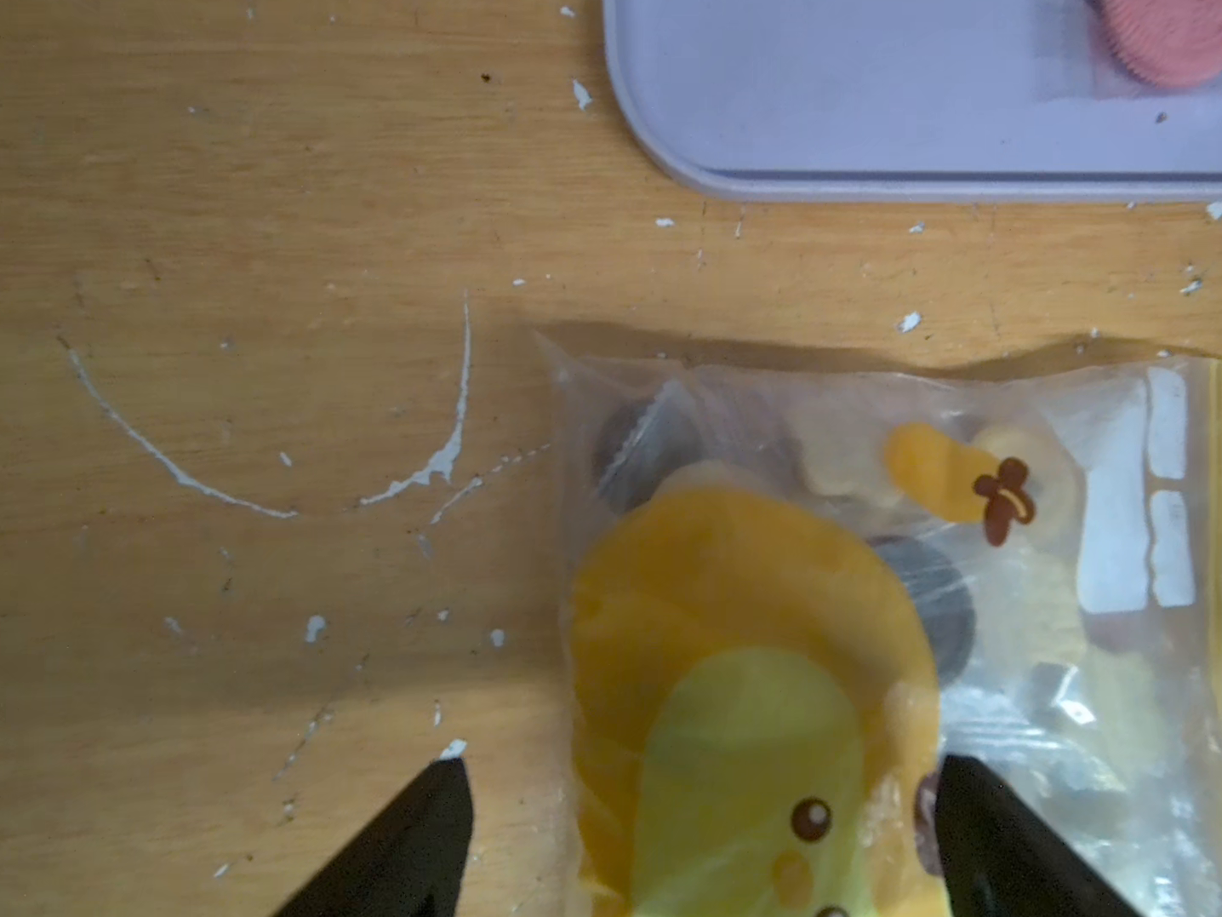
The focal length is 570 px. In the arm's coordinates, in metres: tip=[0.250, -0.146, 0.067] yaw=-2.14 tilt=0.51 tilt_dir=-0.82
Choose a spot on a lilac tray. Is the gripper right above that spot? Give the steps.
Lilac tray: pixel (816, 72)
Where the gripper would land: (681, 747)
Gap right in the picture ≈ 0.042 m
Gap up in the picture ≈ 0.152 m
Picture right, in the arm's axes = (cos(yaw), sin(yaw)) = (cos(-2.14), sin(-2.14)) = (-0.539, -0.842)
Picture up, in the arm's axes = (-sin(yaw), cos(yaw)) = (0.842, -0.539)
Move = gap right × picture right + gap up × picture up = 0.042 × (-0.539, -0.842) + 0.152 × (0.842, -0.539) = (0.105, -0.117) m
Target = tip + move = (0.250, -0.146) + (0.105, -0.117) = (0.355, -0.263) m
Length of the move = √(0.105² + (-0.117)²) = 0.157 m
Lined up (within 0.02 m)? 0.157 ≥ 0.02, so no
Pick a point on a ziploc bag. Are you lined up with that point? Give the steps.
Ziploc bag: pixel (878, 573)
Where the gripper would land: (681, 747)
Gap right in the picture ≈ 0.039 m
Gap up in the picture ≈ 0.031 m
Picture right, in the arm's axes = (cos(yaw), sin(yaw)) = (cos(-2.14), sin(-2.14)) = (-0.539, -0.842)
Picture up, in the arm's axes = (-sin(yaw), cos(yaw)) = (0.842, -0.539)
Move = gap right × picture right + gap up × picture up = 0.039 × (-0.539, -0.842) + 0.031 × (0.842, -0.539) = (0.005, -0.050) m
Target = tip + move = (0.250, -0.146) + (0.005, -0.050) = (0.255, -0.196) m
Length of the move = √(0.005² + (-0.050)²) = 0.050 m
Lined up (within 0.02 m)? 0.050 ≥ 0.02, so no
